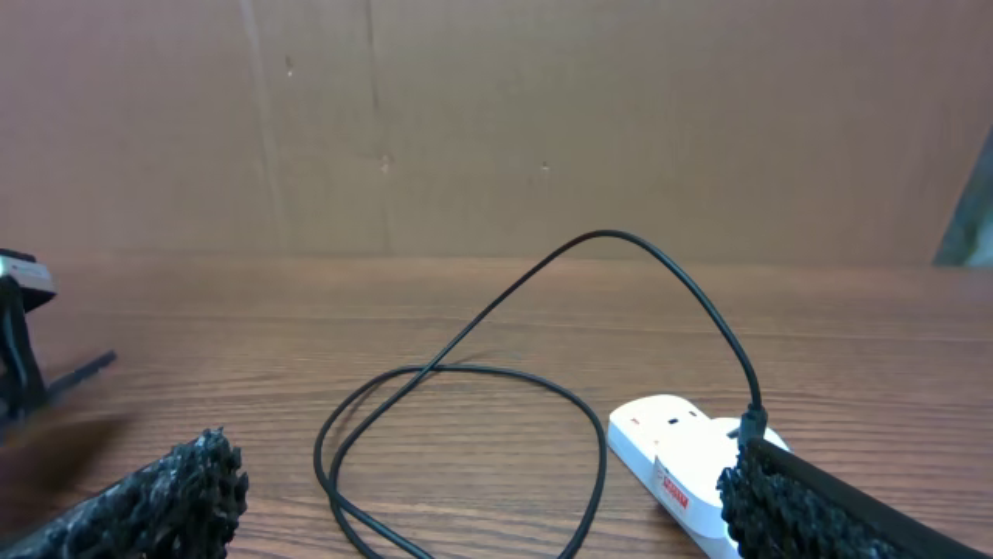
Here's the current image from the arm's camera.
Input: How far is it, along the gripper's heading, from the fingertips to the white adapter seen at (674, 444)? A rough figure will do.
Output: 14cm
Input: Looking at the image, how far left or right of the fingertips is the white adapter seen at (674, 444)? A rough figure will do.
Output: right 10cm
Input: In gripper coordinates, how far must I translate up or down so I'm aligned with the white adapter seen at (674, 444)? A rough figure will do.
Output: down 13cm
